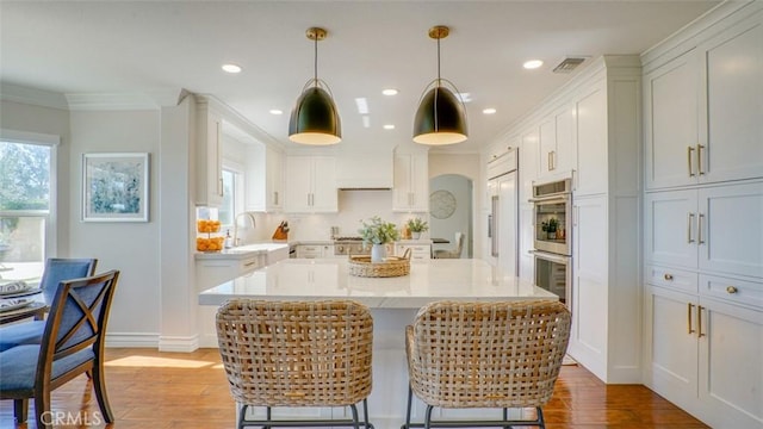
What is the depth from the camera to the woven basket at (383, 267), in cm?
216.2
